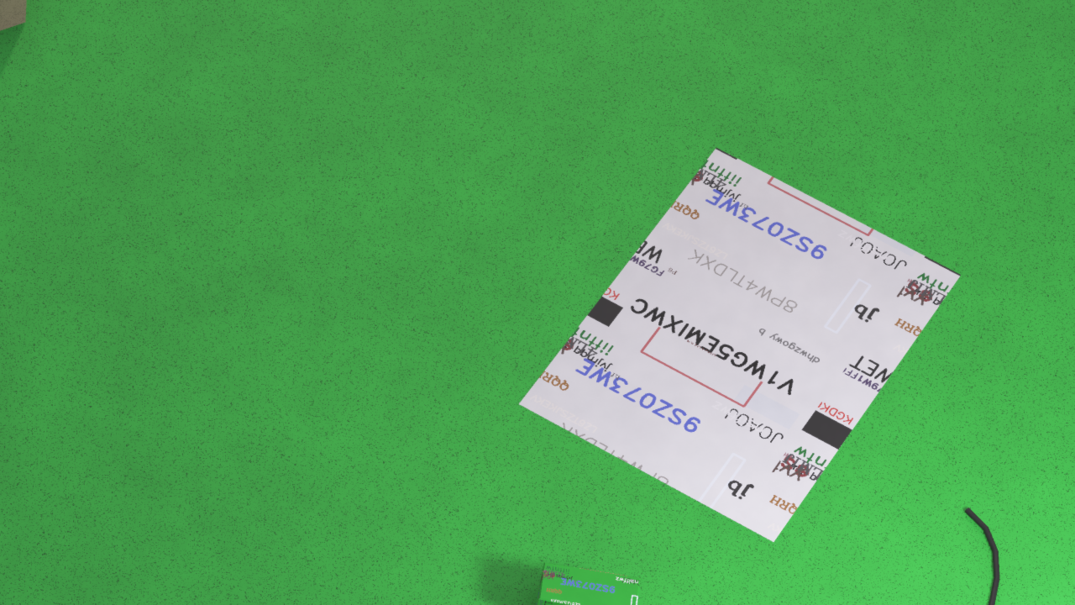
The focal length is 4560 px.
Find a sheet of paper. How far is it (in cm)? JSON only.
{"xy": [742, 343], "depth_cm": 333.2}
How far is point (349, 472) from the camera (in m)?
3.217
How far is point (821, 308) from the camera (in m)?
3.361
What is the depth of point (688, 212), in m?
3.403
